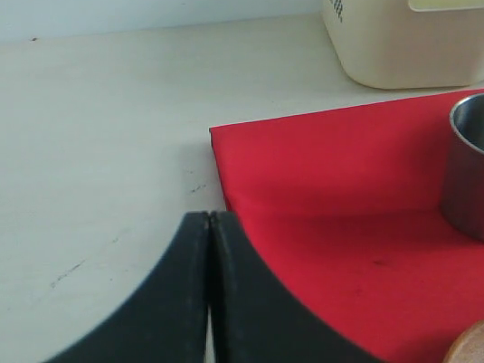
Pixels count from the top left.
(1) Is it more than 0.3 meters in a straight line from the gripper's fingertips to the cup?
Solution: no
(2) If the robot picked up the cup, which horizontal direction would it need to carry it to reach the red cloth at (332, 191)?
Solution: left
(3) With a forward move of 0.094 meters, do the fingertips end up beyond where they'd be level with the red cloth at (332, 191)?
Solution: no
